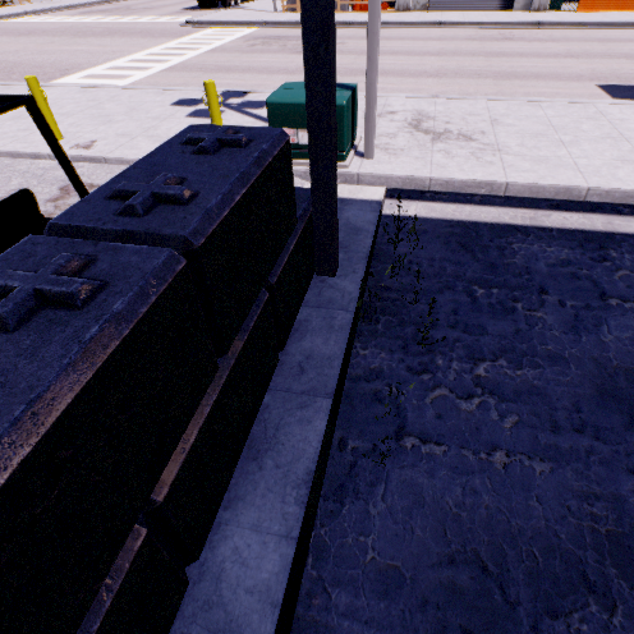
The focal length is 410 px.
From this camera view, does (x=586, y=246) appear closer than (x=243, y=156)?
No

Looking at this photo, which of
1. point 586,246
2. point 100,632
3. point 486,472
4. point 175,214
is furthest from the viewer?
point 586,246

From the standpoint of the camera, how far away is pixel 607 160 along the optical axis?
23.4 feet

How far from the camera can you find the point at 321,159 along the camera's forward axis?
428 cm

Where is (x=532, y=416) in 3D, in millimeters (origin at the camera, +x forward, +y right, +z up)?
(4189, 2260, -1036)

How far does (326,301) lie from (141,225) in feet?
9.12

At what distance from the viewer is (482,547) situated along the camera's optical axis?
133 inches

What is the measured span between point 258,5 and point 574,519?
37979 millimetres

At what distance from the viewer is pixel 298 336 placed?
176 inches

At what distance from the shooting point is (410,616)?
309 cm

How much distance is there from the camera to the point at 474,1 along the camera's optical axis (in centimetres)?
2459

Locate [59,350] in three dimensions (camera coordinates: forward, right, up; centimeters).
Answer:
(164, -100, -13)

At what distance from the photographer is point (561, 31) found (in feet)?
65.2

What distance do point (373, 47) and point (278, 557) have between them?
275 inches

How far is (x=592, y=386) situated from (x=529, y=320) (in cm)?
109

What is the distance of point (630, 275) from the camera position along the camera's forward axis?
220 inches

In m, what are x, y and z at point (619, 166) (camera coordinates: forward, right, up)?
(6.90, 5.27, 2.62)

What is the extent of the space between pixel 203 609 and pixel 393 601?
1459 millimetres

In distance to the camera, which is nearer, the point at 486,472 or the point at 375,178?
the point at 486,472

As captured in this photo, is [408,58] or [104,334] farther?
[408,58]

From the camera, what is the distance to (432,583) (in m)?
3.23

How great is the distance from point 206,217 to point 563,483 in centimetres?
383

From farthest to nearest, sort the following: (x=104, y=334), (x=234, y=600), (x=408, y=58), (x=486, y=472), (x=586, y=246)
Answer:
(x=408, y=58)
(x=586, y=246)
(x=486, y=472)
(x=234, y=600)
(x=104, y=334)
